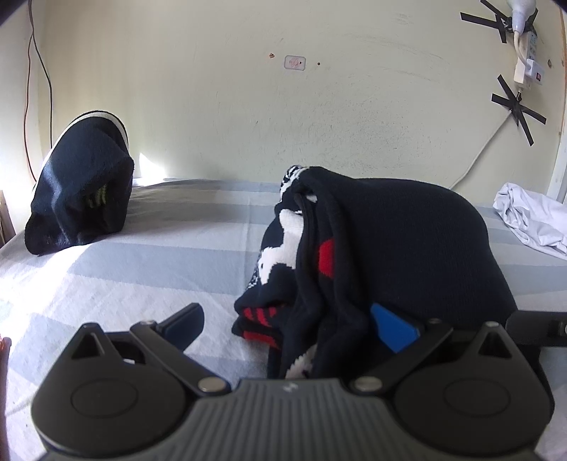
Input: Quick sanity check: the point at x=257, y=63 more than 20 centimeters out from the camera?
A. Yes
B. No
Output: A
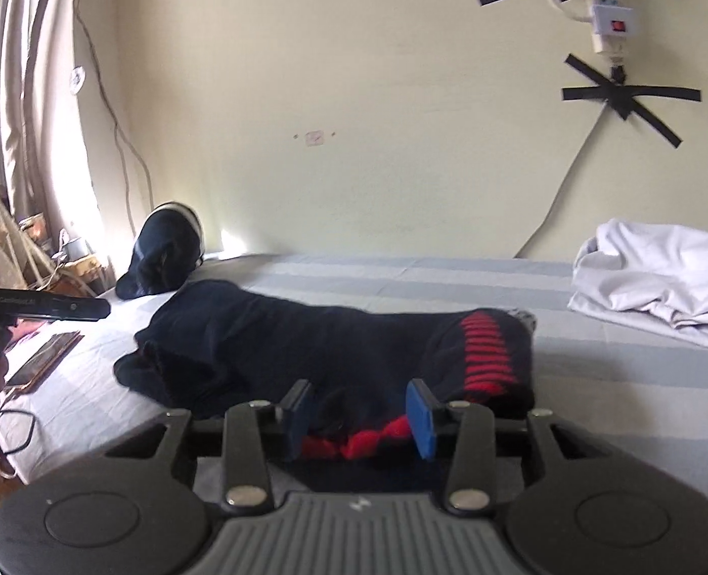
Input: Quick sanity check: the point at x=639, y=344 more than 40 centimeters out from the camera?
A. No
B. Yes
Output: A
